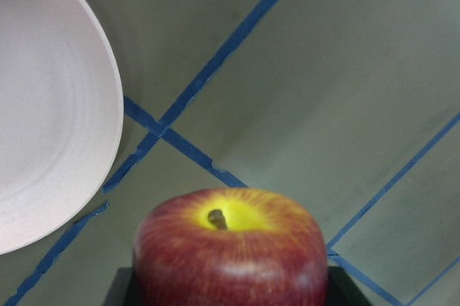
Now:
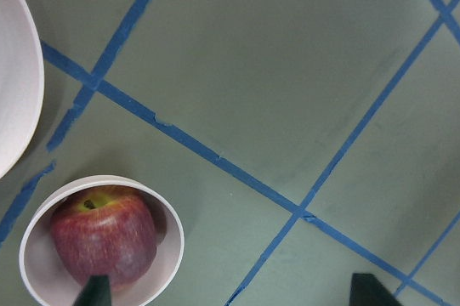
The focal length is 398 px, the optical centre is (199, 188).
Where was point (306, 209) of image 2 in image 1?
[332, 248]
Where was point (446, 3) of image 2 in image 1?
out of view
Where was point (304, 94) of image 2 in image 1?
[355, 147]
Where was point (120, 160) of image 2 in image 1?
hidden
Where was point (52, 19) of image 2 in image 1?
[130, 68]
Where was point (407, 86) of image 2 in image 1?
[448, 142]
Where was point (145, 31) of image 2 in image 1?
[220, 82]
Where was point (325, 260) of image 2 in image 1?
hidden
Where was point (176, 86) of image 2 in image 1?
[238, 136]
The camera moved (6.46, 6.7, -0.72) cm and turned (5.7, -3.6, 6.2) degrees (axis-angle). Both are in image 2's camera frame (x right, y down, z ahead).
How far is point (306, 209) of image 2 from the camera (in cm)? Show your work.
Match in image 1: (332, 248)
Lens distortion: small
Corrected for the turn = (332, 248) rotated by (-5.7, 3.6, -6.2) degrees = (371, 274)
Parallax in x = 371 - 306 = 65 px
Pixels from centre = 371 - 199 = 172 px
Depth = (focal length · move right - pixels from centre · move ahead) / parallax = (398 · 6.46 - 172 · (-0.72)) / 65 = (2571.08 - (-123.84)) / 65 = 2694.92 / 65 = 41.5 cm
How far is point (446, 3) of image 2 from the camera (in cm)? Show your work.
Match in image 1: out of view, so can't triangulate
Estimated depth ≈ 37.3 cm
